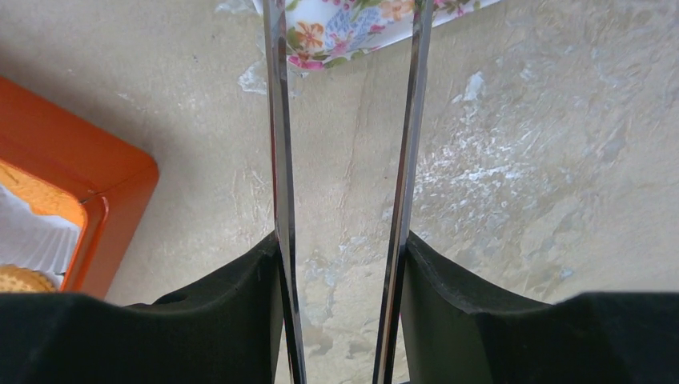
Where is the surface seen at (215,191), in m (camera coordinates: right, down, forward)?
(-0.079, -0.004, 0.210)

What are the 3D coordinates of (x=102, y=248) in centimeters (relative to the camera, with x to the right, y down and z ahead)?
(-12.3, 2.6, 17.4)

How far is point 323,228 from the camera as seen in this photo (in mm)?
222

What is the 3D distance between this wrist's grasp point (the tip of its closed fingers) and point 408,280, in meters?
0.043

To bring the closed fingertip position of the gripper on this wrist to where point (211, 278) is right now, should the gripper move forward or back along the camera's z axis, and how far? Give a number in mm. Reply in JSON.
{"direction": "back", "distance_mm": 60}

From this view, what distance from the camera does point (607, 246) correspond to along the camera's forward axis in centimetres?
23.5

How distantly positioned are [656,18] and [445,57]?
11.3cm

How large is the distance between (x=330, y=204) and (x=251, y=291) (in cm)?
13.2

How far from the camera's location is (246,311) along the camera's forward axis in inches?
3.21

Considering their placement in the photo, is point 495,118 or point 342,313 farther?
point 342,313

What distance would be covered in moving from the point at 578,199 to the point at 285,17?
0.207 m

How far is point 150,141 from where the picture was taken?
0.648 ft

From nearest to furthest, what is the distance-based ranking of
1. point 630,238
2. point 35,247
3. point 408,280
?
1. point 408,280
2. point 35,247
3. point 630,238

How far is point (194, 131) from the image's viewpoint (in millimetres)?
196

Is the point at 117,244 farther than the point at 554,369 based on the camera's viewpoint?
Yes

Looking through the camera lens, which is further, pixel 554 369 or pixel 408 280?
pixel 408 280

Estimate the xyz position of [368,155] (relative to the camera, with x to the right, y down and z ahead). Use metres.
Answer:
(0.013, -0.025, 0.205)

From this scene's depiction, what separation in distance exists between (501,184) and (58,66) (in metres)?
0.258

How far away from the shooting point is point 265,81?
188mm

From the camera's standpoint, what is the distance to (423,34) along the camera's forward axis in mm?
179

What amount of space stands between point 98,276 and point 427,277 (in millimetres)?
191

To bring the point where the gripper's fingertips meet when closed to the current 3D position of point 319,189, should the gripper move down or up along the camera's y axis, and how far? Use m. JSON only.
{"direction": "up", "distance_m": 0.020}

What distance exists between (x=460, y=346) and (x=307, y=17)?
16.7cm

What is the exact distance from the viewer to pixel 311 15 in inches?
6.86

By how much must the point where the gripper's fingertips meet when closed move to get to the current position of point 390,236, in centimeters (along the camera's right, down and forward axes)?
(3.0, 1.0, 7.6)

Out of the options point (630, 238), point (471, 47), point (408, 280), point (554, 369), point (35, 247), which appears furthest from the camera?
point (630, 238)

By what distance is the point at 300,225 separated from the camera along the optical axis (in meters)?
0.220
